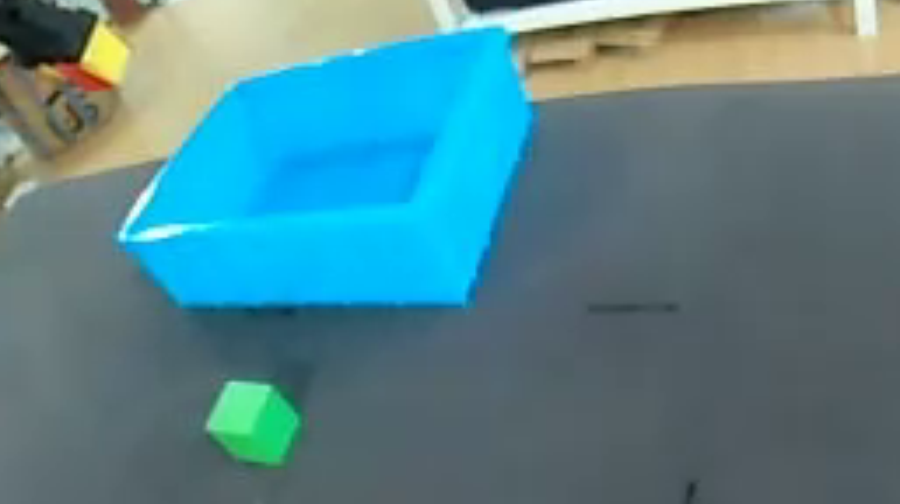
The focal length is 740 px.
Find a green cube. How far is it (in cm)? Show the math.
Location: (253, 421)
Edge pixels: (215, 403), (294, 442)
Apparent size = √((294 − 215)² + (442 − 403)²) = 88 px
Physical size ≈ 4.5 cm
Distance from the camera = focal length × physical size ÷ apparent size = 740 × 4.5 ÷ 88 = 37.8 cm
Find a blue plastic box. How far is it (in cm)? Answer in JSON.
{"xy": [344, 176], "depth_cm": 50.8}
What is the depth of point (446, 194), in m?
0.36
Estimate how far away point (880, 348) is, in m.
0.28
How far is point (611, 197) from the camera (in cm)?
40.1
